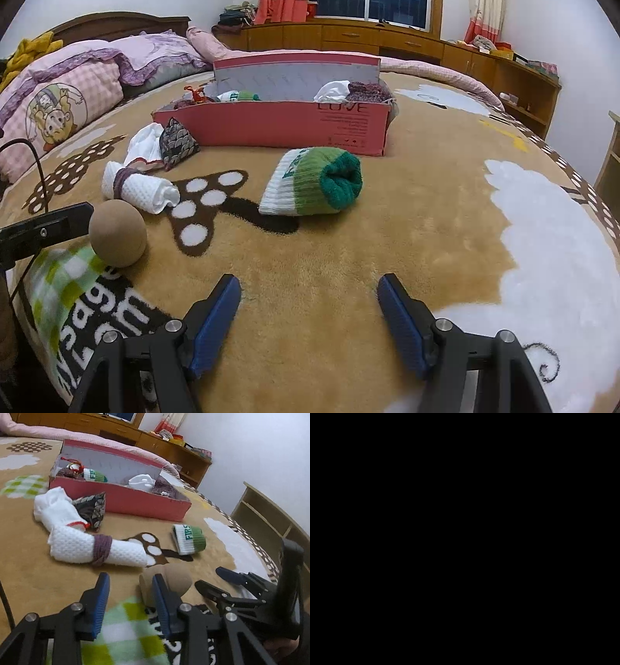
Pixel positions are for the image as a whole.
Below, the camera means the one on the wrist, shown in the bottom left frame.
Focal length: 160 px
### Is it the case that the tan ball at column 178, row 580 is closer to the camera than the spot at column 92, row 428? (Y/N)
Y

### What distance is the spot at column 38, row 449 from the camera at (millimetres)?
About 406 millimetres.

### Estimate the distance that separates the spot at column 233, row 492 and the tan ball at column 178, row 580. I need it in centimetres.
I get 190.2 centimetres.

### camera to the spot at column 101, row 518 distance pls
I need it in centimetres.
Close to 19.3 centimetres.

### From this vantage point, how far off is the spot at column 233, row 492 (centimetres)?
The spot at column 233, row 492 sits about 167.0 centimetres away.

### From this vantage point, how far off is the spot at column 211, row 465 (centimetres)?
The depth is 192.4 centimetres.

